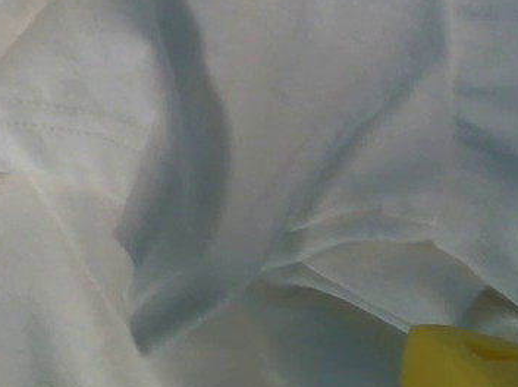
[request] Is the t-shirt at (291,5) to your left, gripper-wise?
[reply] Nope.
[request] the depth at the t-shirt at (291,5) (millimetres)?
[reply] 142
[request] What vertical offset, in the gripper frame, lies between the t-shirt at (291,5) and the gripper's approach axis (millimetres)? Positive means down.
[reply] -40
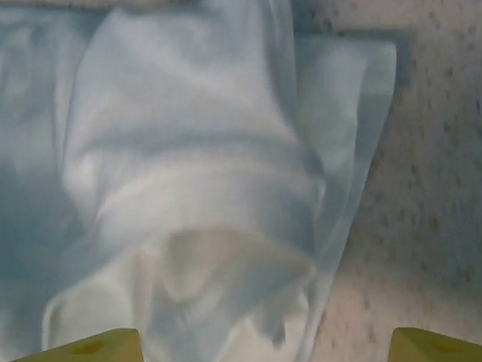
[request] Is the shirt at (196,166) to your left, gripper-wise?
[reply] Yep.
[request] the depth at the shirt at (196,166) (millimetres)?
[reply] 132
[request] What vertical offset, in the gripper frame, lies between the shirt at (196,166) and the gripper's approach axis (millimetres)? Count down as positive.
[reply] -24
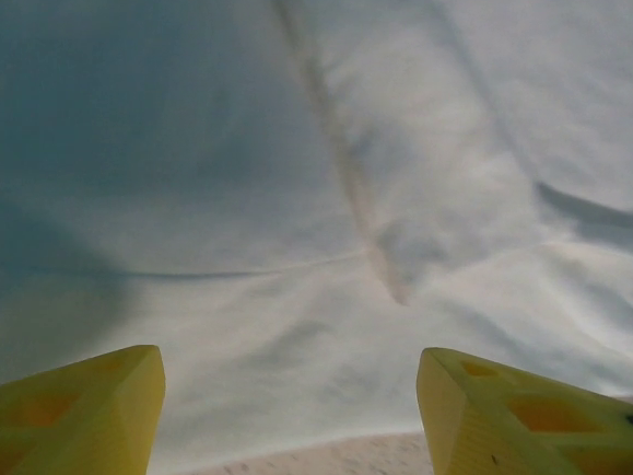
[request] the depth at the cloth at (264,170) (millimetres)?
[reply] 129
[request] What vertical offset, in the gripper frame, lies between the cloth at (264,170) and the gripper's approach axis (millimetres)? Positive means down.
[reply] -26
